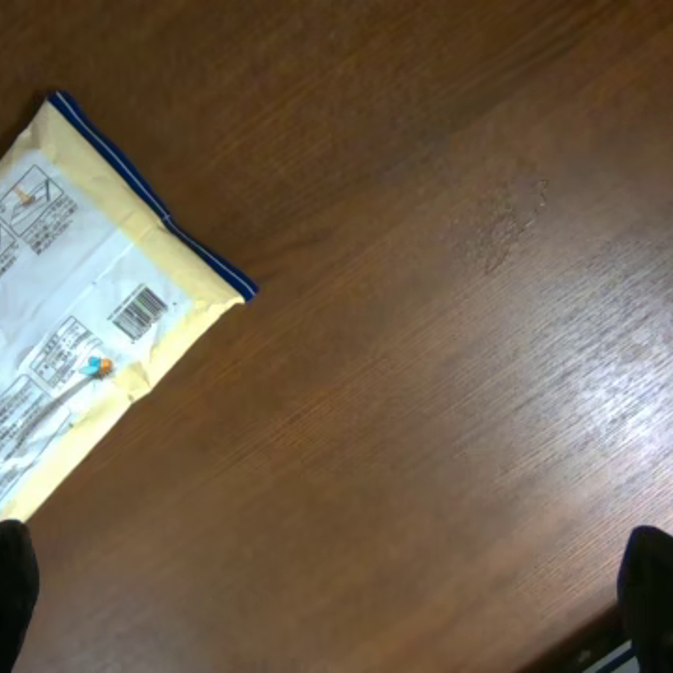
Left or right in the image: which way should the barcode be moved to line up with the gripper?
A: left
B: right
=> B
Should the robot shift its gripper right or left to close the space between the gripper and the bag seen at (x=62, y=292)?
A: left
B: right
=> A
